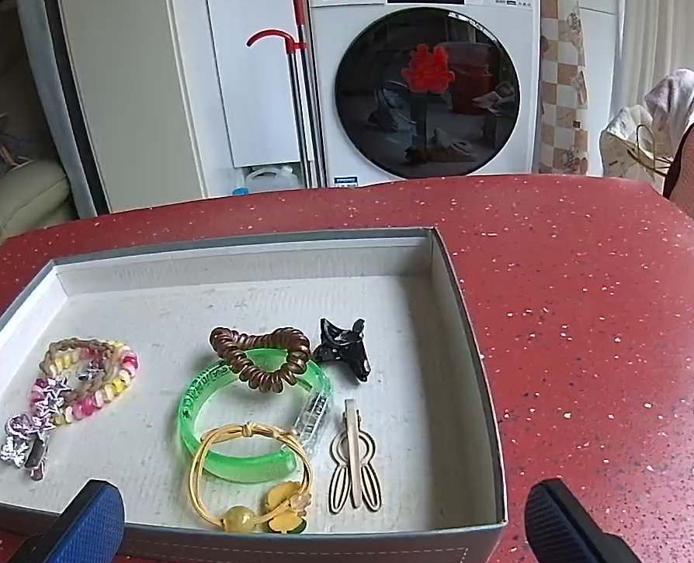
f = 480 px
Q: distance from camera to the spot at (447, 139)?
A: 125.9 centimeters
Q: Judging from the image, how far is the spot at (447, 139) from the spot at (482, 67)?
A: 22.9 centimeters
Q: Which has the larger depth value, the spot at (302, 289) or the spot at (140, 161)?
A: the spot at (140, 161)
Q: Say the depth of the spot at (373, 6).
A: 106.9 centimeters
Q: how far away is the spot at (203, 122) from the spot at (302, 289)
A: 91.1 centimeters
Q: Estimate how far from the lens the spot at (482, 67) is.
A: 114.5 centimeters
